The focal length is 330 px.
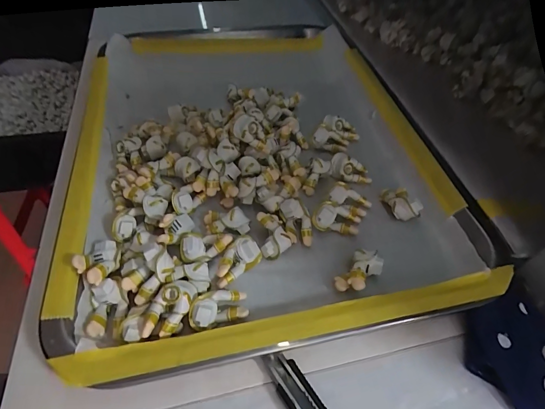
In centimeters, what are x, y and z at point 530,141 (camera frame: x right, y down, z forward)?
(20.4, -5.0, 26.2)

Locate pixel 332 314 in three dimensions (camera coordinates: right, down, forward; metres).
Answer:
(0.031, 0.057, 0.171)

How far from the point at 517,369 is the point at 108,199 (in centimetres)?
25.9

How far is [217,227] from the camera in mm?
210

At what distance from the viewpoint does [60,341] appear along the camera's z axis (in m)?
0.157

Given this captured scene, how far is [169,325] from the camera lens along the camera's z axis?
0.546ft

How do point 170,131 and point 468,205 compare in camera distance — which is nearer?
point 468,205

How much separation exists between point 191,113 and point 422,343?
22.6cm

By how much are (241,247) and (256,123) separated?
93 mm

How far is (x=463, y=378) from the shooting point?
0.173 m

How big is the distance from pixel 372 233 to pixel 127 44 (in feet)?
0.987

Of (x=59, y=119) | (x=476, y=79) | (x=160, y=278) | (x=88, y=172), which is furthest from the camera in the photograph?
(x=59, y=119)

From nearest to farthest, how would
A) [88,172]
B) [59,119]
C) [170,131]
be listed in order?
[88,172]
[170,131]
[59,119]

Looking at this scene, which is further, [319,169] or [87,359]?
[319,169]

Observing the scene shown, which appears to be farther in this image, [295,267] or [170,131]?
[170,131]

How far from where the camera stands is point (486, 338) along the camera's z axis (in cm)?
17.8

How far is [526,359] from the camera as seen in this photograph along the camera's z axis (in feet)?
0.573

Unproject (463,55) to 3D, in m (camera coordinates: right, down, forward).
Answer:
(0.198, -0.154, 0.344)

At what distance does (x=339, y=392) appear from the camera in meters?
0.168

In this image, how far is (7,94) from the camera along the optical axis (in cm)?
69.4

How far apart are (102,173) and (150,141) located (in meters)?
0.040

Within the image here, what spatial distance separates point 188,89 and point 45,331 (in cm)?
26.2

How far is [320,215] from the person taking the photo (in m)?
0.213
